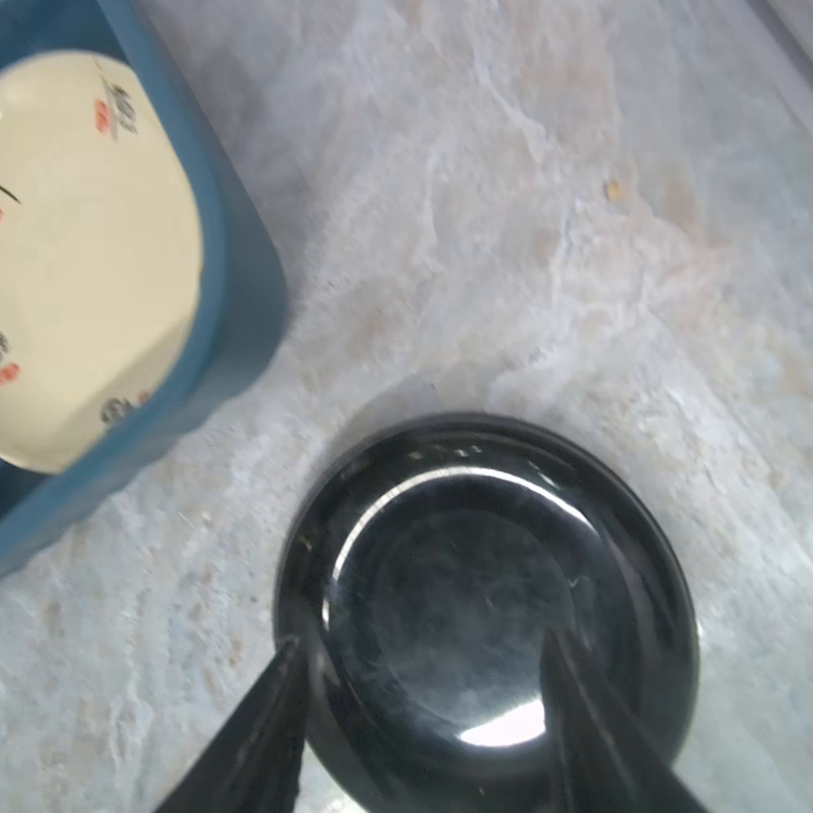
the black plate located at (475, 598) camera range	7.1 in.
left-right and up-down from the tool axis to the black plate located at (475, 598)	0.8 in right, 2.2 in down.
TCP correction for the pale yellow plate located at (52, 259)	6.5 in left, 2.1 in up.
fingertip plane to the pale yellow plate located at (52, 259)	5.7 in.
